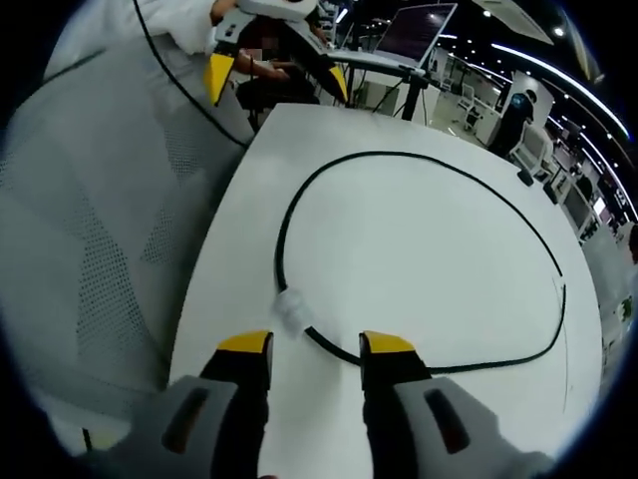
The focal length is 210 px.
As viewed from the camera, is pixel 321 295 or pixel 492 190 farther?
pixel 492 190

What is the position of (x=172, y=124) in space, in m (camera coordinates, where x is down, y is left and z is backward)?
(-0.135, 0.169, -0.171)

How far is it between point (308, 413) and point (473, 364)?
155mm

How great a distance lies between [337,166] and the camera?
28.3 cm

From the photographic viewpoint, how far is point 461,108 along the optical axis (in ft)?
9.620

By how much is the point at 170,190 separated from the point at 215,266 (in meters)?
0.102

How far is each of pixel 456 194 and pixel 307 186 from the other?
0.240 metres

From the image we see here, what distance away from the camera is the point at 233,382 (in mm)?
62

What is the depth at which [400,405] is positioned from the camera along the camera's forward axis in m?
0.047

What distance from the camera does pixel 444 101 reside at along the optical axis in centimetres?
360.6

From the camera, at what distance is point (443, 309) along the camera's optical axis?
170 mm

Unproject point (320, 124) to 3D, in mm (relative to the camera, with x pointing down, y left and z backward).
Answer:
(-229, -3, -369)

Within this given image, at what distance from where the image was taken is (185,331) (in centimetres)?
13.7

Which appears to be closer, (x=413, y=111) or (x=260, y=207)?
(x=260, y=207)

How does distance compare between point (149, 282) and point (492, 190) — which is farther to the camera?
point (492, 190)

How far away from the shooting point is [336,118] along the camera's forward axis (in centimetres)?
39.7

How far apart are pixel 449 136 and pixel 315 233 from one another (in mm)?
524

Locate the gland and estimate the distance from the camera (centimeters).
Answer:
(290, 310), 15.4 centimeters
